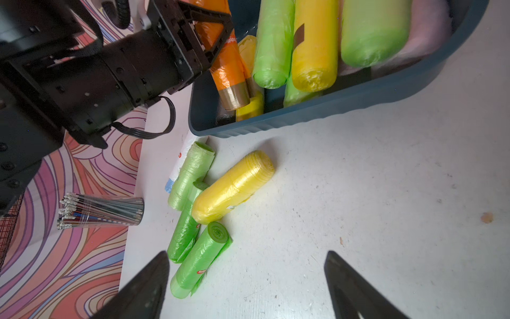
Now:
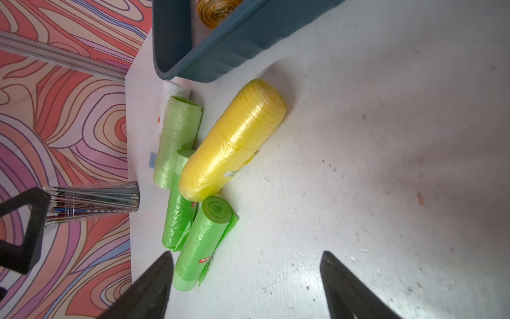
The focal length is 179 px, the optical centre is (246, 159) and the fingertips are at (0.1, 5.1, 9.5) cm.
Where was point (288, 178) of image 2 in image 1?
[270, 216]
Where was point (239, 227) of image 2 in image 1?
[232, 248]
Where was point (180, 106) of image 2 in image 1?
[200, 151]
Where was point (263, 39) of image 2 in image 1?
[263, 127]
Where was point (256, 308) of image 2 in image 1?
[237, 314]
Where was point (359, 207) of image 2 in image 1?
[310, 242]
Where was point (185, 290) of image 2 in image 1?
[180, 297]
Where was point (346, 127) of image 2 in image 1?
[307, 191]
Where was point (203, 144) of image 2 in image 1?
[216, 183]
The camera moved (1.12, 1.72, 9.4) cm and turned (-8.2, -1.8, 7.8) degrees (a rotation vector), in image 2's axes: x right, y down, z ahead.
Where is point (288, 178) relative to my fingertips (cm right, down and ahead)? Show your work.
In image 1: (270, 216)
Lens distortion: small
Without the rotation = (270, 216) rotated by (8.2, 1.8, -7.8) degrees = (280, 185)
Parallax in x = 280 - 288 = -8 px, too small to triangulate
Estimated depth: about 18.0 cm
Right of the camera = (x - centre x) * depth / focal length = (288 - 246) * 18.0 / 179 = 4.2 cm
Down from the camera = (y - centre y) * depth / focal length = (178 - 159) * 18.0 / 179 = 1.9 cm
Offset = (right, down, depth) - fingertips = (4.2, 1.9, 18.0) - (0.1, 5.1, 9.5) = (4.1, -3.2, 8.5) cm
Between the fingers? no
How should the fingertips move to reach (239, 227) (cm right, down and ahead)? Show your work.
In image 1: (232, 248)
Lens distortion: small
Without the rotation = (232, 248) rotated by (8.2, 1.8, -7.8) degrees = (248, 219)
Parallax in x = 248 - 239 = 9 px, too small to triangulate
Estimated depth: about 22.8 cm
Right of the camera: about -0.9 cm
Down from the camera: about 8.1 cm
Offset = (right, down, depth) - fingertips = (-0.9, 8.1, 22.8) - (0.1, 5.1, 9.5) = (-1.0, 3.0, 13.3) cm
Between the fingers? no
